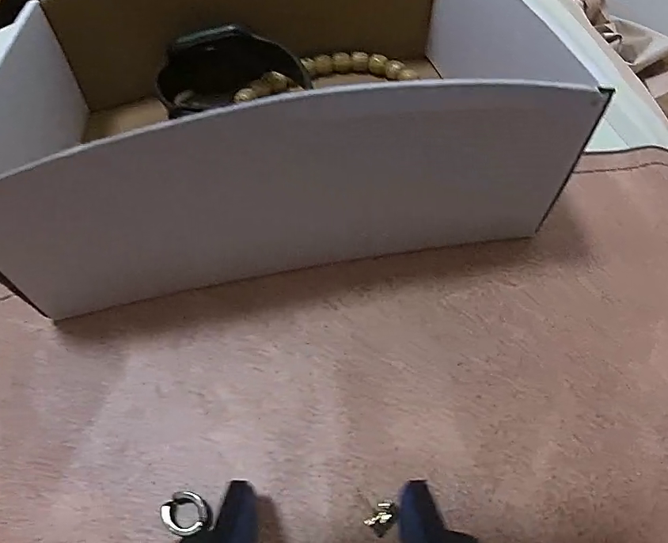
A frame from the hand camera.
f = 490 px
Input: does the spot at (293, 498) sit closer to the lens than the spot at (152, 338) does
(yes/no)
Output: yes
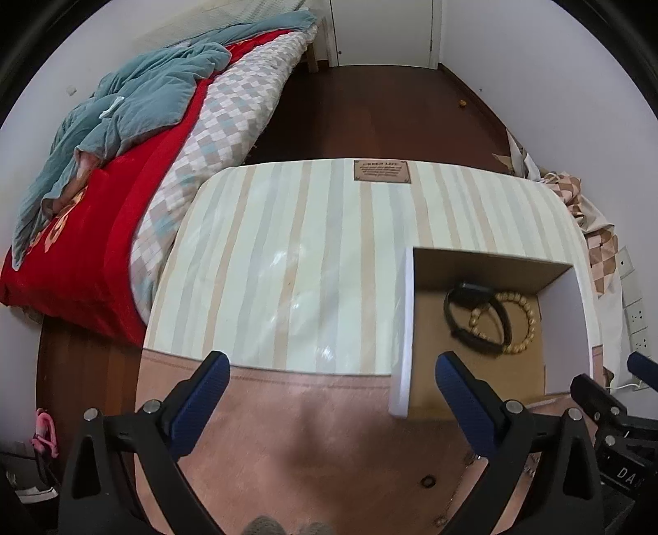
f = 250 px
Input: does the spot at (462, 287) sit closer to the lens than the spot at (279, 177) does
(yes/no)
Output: yes
